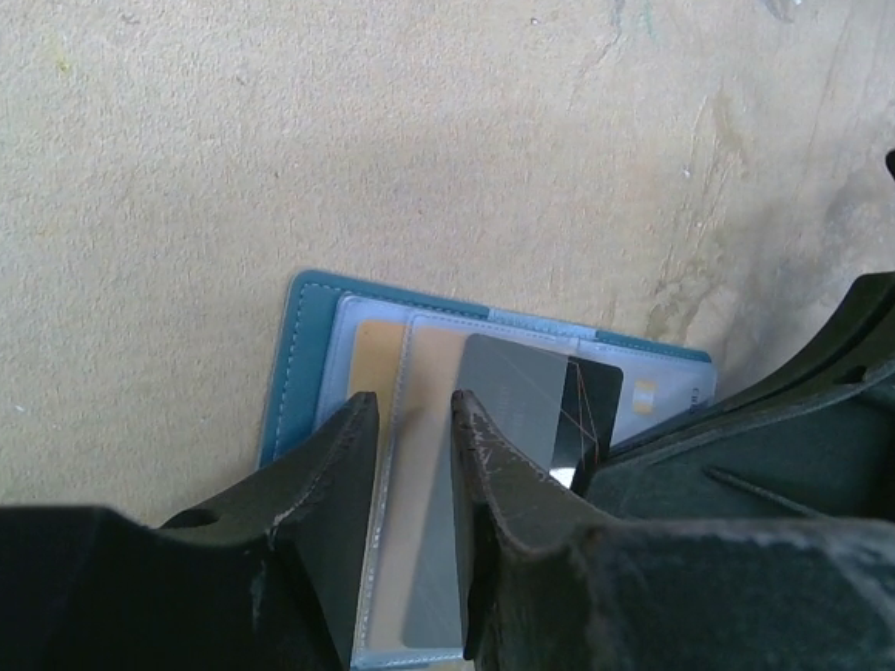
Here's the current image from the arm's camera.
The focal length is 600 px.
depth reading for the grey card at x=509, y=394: 17.1 cm
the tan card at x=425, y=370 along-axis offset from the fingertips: 1.4 cm
